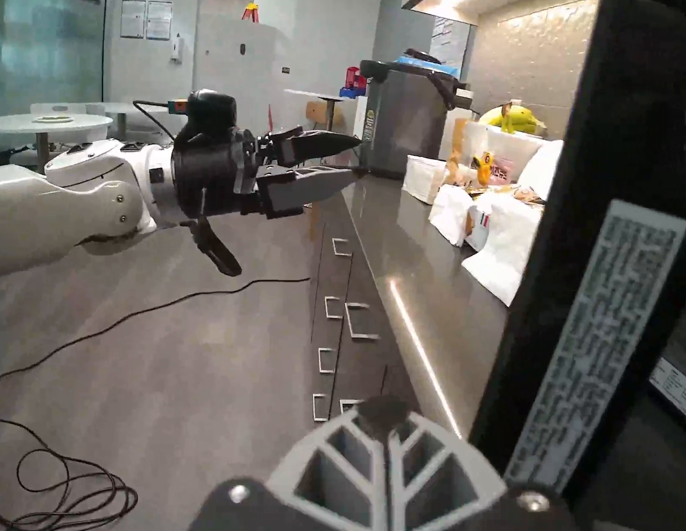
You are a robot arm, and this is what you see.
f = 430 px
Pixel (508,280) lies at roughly 0.52 m from the camera.
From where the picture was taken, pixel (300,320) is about 2.15 m away.
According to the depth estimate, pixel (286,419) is 1.45 m from the camera.
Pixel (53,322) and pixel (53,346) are 0.22 m apart.
